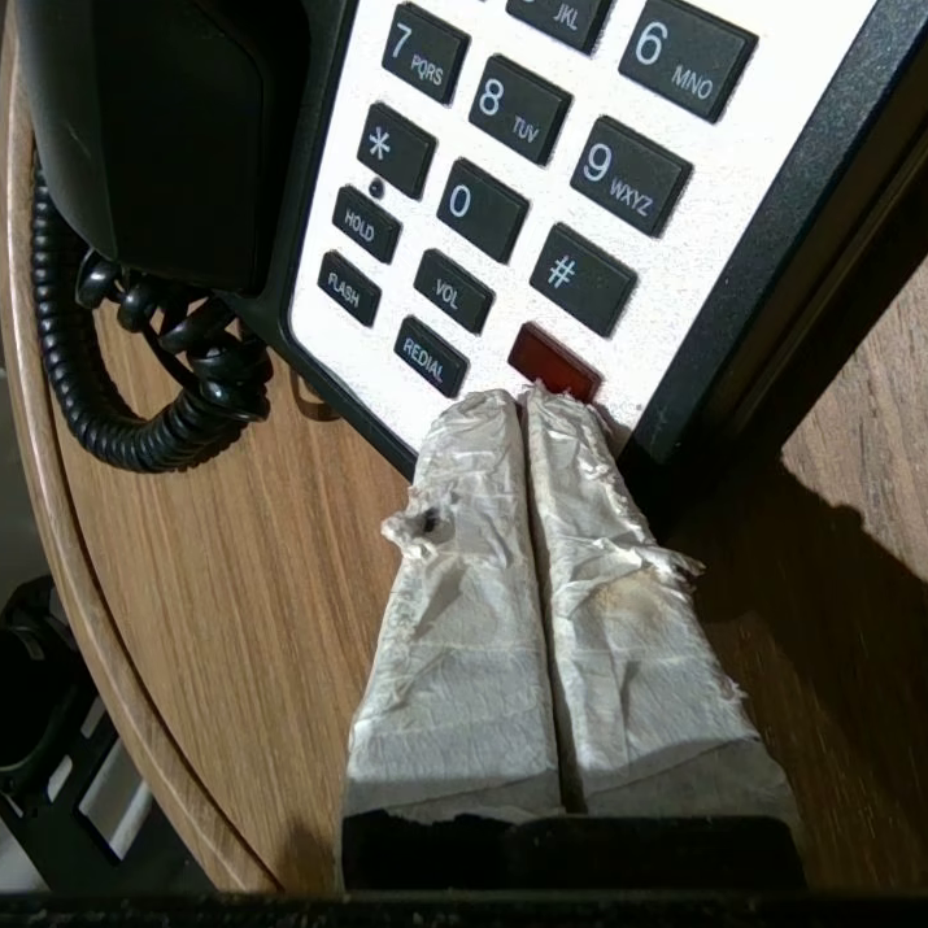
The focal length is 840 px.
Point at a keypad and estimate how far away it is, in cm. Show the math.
Location: (479, 209)
Endpoints: (463, 237), (500, 182)
Size in the image = sqrt((500 - 463)**2 + (237 - 182)**2) = 66 px
True size ~ 1.0 cm
Depth = focal length * true size / size in the image = 840 * 1.0 / 66 = 12.7 cm
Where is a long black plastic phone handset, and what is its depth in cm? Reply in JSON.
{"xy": [162, 77], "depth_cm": 13.4}
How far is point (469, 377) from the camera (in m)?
0.136
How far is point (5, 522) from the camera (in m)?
0.589
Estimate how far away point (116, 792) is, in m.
0.527
